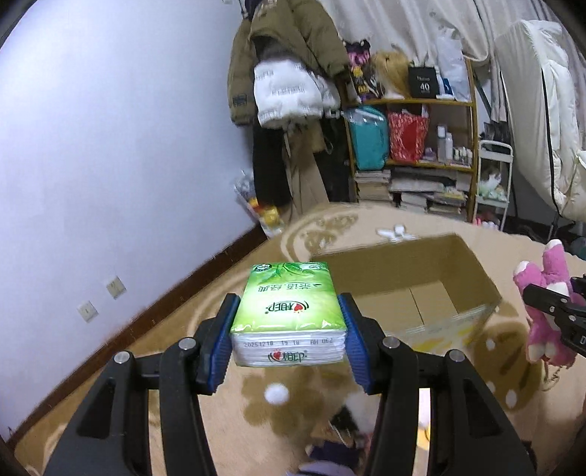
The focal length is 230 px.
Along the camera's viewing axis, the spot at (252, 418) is 23.3 cm out.
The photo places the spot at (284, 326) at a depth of 9.0 cm.
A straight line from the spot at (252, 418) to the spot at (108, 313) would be 104.9 cm long.
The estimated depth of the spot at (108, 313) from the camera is 82.6 cm.
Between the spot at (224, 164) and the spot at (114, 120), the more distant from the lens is the spot at (224, 164).
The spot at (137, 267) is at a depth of 94.7 cm.
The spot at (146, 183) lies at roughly 92.2 cm from the camera.
